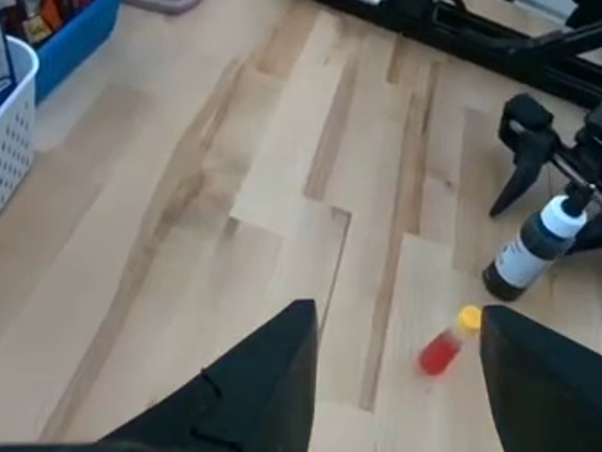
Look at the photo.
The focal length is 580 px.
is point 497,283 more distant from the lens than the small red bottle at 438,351 Yes.
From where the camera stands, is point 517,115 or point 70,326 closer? point 70,326
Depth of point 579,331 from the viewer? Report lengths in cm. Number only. 44.0
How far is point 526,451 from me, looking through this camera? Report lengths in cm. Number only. 8.3
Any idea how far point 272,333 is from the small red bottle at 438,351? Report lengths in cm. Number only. 30.4
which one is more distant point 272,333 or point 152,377 point 152,377
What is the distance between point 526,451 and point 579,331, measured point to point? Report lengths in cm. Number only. 40.6
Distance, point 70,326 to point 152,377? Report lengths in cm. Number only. 5.8
